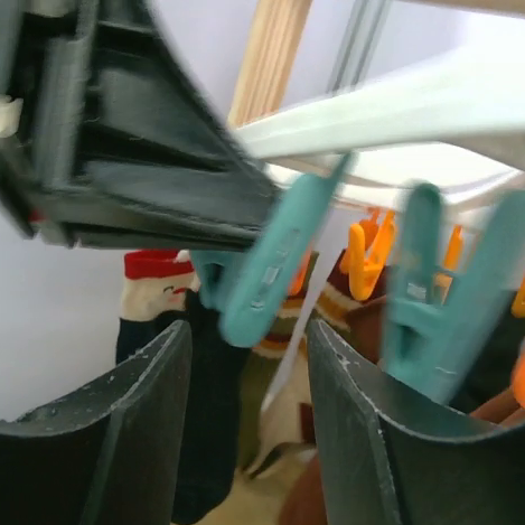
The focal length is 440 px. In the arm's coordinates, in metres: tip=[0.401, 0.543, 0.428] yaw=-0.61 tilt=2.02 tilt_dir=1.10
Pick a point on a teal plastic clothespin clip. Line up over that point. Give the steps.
Teal plastic clothespin clip: at (272, 262)
Where the gripper would land: (249, 331)
Offset right in the image ≈ 0.001 m
Offset up in the image ≈ 0.007 m
Image right, in the arm's axes = (cos(yaw), sin(yaw)) = (cos(-0.61), sin(-0.61)) = (0.820, -0.573)
Image up, in the arm's axes = (-sin(yaw), cos(yaw)) = (0.573, 0.820)
Move = offset right × image right + offset up × image up = 0.001 × (0.820, -0.573) + 0.007 × (0.573, 0.820) = (0.005, 0.005) m
New position = tip + move = (0.401, 0.543) + (0.005, 0.005) = (0.406, 0.548) m
Distance to move = √(0.005² + 0.005²) = 0.007 m
Lined up before moving (within 0.02 m)? 0.007 < 0.02, so yes
